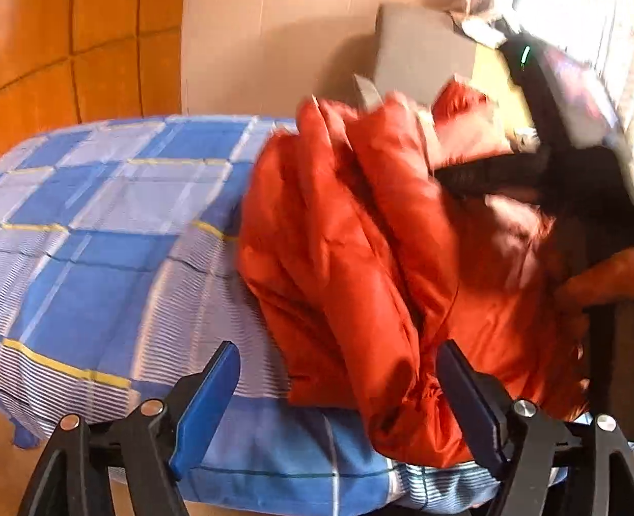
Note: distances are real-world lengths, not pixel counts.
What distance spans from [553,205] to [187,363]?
0.812 ft

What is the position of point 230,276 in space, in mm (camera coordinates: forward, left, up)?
(278, 78, -16)

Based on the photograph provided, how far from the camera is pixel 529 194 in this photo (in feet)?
0.35

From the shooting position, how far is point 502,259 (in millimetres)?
134

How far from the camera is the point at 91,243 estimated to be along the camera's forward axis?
0.915 feet

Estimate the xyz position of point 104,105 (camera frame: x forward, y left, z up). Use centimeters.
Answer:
(86.6, 79.8, 56.7)

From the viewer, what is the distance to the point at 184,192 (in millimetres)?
371

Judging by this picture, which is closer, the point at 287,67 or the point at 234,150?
the point at 234,150

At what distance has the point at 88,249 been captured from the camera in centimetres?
27.2

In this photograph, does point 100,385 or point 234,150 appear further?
point 234,150

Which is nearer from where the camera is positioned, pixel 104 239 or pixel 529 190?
pixel 529 190

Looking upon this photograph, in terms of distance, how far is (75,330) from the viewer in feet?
0.66

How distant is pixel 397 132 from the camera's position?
0.514 ft

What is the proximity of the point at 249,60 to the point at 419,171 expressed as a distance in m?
1.51

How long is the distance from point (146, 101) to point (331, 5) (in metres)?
0.92

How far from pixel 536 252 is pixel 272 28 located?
1.53m

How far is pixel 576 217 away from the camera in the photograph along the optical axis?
0.11 meters

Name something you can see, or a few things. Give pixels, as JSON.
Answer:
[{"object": "jacket", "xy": [362, 240]}]
